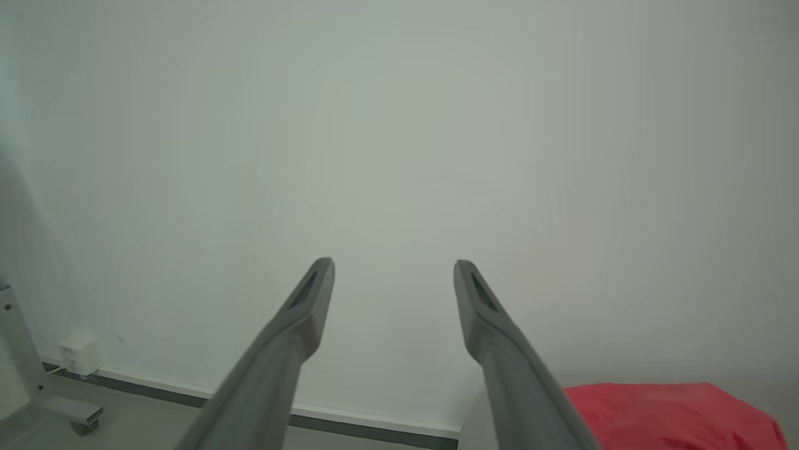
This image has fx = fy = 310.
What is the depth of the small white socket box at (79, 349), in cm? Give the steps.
Physical size: about 12.6 cm
Edges: (78, 333), (82, 379)
Apparent size = sqrt((82 - 78)^2 + (379 - 333)^2) = 46 px
Depth = focal length * physical size / apparent size = 310 * 12.6 / 46 = 84.9 cm
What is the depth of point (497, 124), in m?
0.48
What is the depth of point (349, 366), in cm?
66.8
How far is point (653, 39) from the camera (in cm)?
40.3
